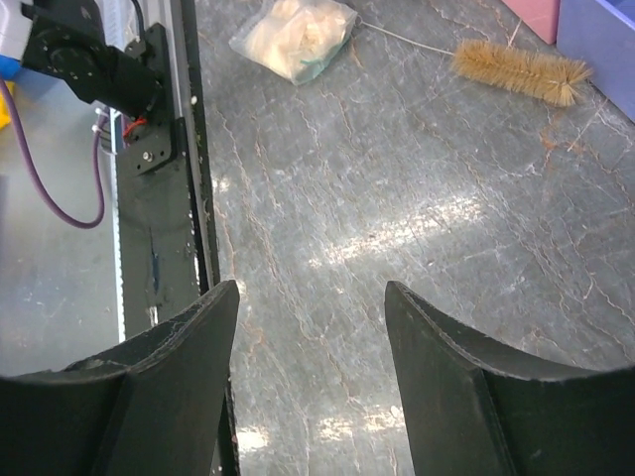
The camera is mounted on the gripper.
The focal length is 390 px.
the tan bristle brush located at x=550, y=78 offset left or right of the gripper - Right 6.0 in
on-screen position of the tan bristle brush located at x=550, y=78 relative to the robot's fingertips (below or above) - Above
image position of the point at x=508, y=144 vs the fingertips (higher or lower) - Higher
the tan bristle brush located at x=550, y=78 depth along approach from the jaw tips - 6.1 in
